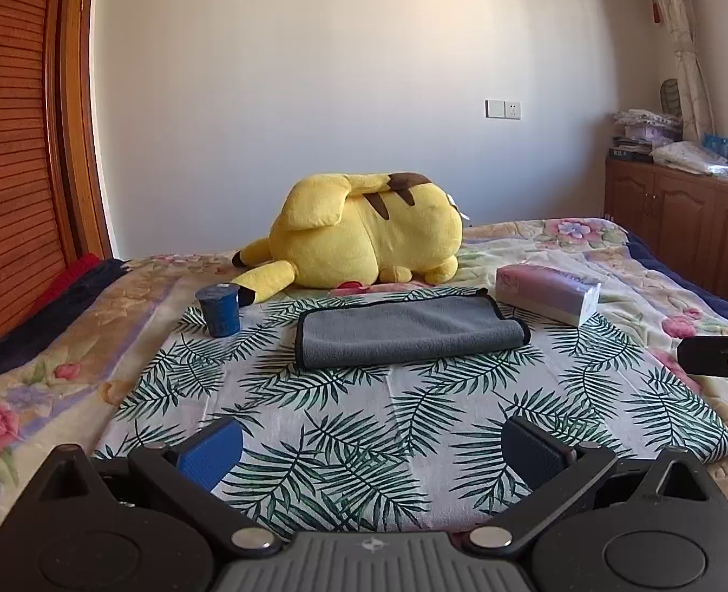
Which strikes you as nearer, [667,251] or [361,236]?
[361,236]

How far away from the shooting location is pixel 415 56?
5.064ft

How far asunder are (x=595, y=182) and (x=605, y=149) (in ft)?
0.622

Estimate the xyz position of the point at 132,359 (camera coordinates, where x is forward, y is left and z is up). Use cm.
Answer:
(53.0, 35.0, -9.0)

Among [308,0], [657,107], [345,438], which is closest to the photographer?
[345,438]

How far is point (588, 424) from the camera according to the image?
333 mm

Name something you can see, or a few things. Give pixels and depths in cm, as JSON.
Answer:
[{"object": "palm-leaf cloth", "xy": [371, 439], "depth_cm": 35.1}, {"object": "wooden cabinet", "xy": [707, 222], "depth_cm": 107.8}, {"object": "grey towel", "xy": [410, 331], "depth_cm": 53.1}, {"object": "yellow plush toy", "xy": [366, 228], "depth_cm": 76.8}, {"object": "small blue cup", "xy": [218, 309], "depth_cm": 55.1}, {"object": "tissue pack", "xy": [550, 293], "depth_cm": 55.3}]

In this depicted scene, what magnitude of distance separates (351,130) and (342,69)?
0.946 feet

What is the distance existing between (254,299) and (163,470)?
62.0 cm

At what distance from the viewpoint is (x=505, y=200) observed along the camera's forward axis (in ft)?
5.890

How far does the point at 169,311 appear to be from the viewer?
0.690 m

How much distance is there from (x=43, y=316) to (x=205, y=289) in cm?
37.8

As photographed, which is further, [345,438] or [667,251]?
[667,251]

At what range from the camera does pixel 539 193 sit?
178.2 cm

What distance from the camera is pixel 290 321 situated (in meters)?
0.600

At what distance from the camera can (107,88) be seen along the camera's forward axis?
4.774 feet

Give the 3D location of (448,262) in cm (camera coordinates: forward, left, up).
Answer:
(80.5, -17.2, 6.8)

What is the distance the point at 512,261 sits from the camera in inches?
34.87
